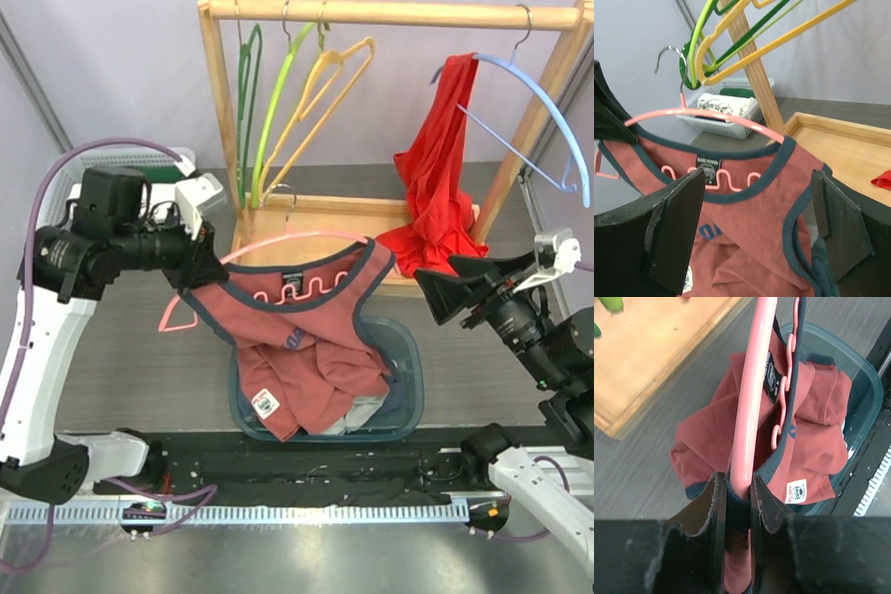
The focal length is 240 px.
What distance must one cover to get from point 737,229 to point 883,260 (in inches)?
12.29

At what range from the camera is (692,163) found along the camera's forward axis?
0.377 m

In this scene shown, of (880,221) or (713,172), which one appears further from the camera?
(713,172)

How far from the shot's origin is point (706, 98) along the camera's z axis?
937 millimetres

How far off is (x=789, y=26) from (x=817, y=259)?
64.3 centimetres

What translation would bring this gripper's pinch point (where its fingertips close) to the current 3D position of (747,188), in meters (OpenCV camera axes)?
(-0.002, 0.037, 0.184)

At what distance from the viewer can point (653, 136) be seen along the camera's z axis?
1.261 ft

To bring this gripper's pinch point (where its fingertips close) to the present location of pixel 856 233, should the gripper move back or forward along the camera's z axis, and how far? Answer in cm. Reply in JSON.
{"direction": "back", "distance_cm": 7.0}

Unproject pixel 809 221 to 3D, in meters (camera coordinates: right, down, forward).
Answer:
(0.153, 0.166, 0.541)

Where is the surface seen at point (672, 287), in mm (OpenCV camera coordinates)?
(-28, 57, 101)

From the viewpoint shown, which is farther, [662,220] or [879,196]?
[879,196]

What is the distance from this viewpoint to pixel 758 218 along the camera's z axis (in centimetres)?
34.0

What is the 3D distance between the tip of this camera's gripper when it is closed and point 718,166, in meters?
0.215

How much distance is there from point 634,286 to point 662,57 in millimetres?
939

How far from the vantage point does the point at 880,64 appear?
628 mm

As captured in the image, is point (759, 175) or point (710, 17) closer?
point (759, 175)

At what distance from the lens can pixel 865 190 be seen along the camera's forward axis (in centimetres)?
52.9

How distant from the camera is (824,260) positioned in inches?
15.83

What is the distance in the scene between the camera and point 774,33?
2.530 feet

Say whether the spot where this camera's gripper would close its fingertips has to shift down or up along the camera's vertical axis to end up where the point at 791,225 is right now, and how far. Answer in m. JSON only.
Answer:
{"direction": "down", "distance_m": 0.084}

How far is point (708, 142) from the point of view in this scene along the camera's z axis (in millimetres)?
930

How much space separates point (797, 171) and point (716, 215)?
145 millimetres

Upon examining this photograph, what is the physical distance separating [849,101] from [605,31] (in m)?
0.792

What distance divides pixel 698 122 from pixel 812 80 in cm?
43.3

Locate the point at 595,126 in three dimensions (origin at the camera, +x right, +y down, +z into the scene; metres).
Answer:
(-0.211, -0.032, 0.363)

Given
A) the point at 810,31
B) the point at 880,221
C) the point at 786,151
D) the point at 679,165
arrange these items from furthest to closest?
the point at 810,31 > the point at 679,165 > the point at 786,151 > the point at 880,221

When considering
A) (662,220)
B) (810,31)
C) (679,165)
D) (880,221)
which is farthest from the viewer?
(810,31)
